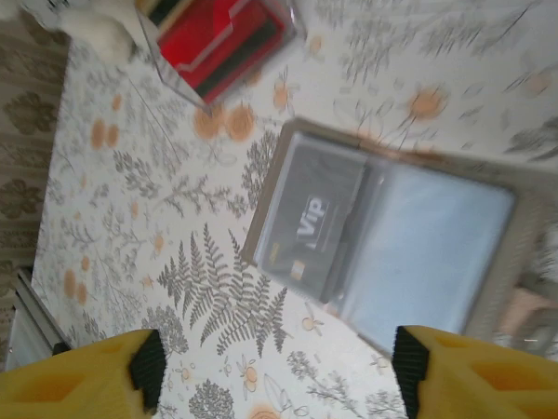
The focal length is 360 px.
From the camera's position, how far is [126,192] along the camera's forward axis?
39.5 centimetres

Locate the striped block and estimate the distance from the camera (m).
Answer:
(221, 33), 0.243 m

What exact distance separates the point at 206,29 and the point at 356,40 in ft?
0.347

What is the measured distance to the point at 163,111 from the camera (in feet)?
1.167

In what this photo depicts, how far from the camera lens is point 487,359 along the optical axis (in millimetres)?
72

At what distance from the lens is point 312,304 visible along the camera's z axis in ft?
0.771

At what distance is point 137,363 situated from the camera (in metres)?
0.077

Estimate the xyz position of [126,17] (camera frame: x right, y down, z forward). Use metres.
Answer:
(-0.143, -0.180, 0.333)

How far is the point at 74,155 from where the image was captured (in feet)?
1.610

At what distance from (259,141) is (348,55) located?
8.6cm

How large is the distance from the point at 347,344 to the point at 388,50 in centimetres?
17.5

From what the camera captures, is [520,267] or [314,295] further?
[314,295]

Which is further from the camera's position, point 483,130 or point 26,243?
point 26,243

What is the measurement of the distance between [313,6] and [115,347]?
0.244 meters

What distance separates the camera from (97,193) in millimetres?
441

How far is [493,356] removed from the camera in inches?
2.86

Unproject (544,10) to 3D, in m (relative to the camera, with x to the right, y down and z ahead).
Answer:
(0.120, -0.090, 0.163)

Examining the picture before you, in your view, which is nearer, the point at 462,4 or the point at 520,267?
the point at 520,267
